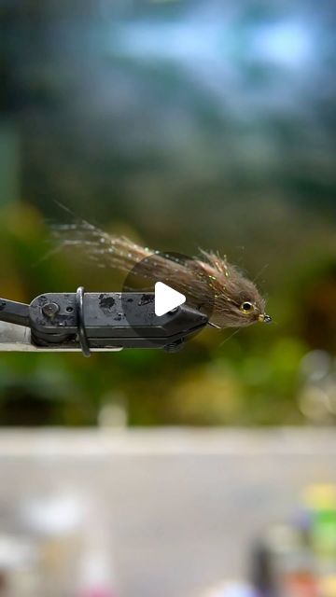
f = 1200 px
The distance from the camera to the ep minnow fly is 13.1 in.
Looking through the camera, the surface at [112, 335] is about 12.3 in away.
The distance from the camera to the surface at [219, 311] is 13.0 in.
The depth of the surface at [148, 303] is 12.2 in.
